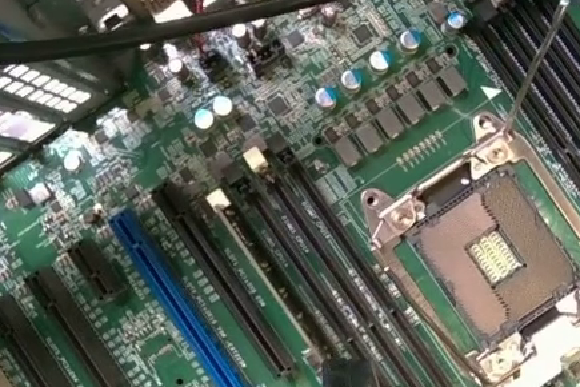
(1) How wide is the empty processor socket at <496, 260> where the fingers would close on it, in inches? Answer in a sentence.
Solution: A gripper closing on the empty processor socket at <496, 260> needs an opening of about 1.9 in.
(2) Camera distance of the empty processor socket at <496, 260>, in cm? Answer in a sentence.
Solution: From the lens, the empty processor socket at <496, 260> is about 21.4 cm away.
